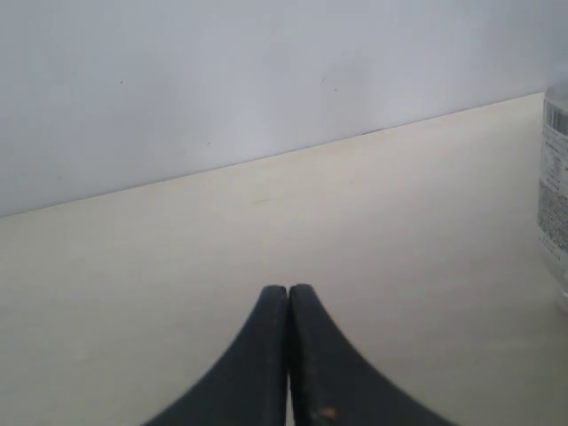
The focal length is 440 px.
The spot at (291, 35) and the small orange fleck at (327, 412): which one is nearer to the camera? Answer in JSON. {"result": "small orange fleck at (327, 412)"}
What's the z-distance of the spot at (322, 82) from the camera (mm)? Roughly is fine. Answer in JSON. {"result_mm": 650}
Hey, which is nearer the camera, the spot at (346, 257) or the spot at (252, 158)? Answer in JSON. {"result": "spot at (346, 257)"}
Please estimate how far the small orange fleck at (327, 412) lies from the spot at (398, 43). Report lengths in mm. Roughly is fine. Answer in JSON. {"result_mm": 639}
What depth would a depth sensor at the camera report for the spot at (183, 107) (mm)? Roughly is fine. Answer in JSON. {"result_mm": 656}
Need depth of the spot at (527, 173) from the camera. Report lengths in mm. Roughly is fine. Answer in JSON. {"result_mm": 501}
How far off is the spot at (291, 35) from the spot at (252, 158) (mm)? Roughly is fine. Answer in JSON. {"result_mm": 196}
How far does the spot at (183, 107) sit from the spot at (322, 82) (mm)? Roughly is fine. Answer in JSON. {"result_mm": 211}
